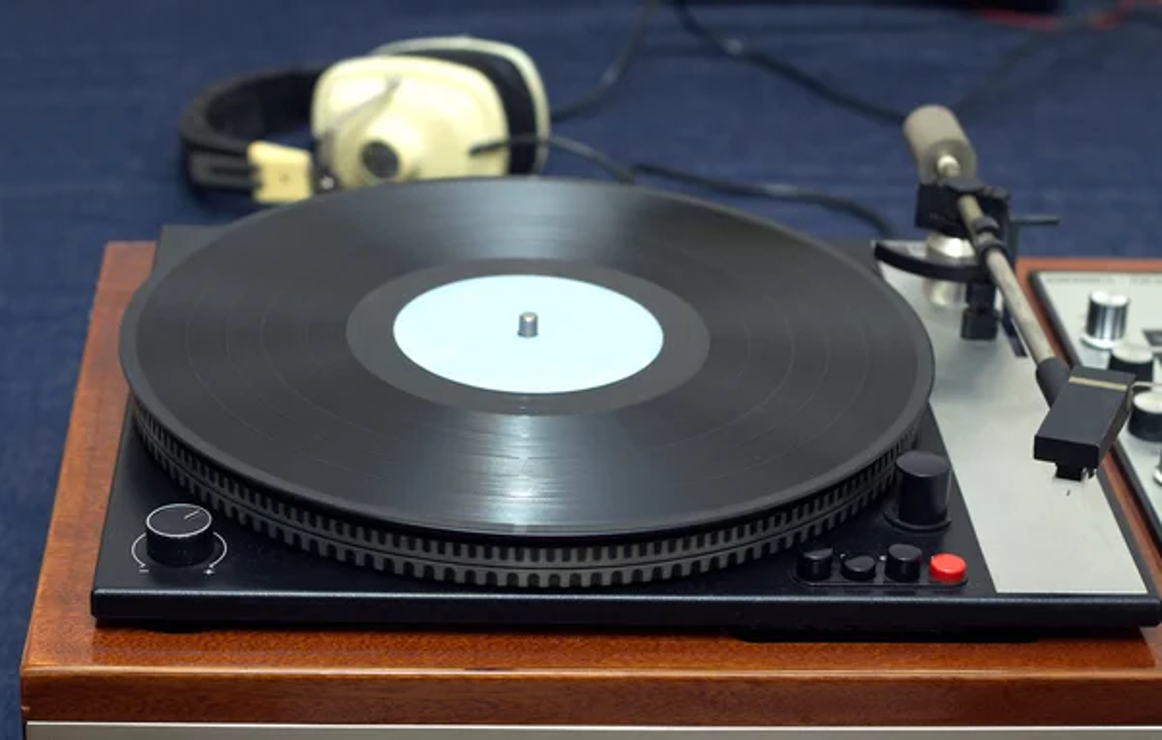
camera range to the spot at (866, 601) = 1.04 metres
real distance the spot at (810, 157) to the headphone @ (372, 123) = 0.27 metres
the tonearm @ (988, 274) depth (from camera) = 1.17 metres
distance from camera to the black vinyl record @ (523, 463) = 1.06 metres
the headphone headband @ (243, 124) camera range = 1.57 metres
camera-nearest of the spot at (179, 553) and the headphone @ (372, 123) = The spot at (179, 553)
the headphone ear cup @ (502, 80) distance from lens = 1.47 metres
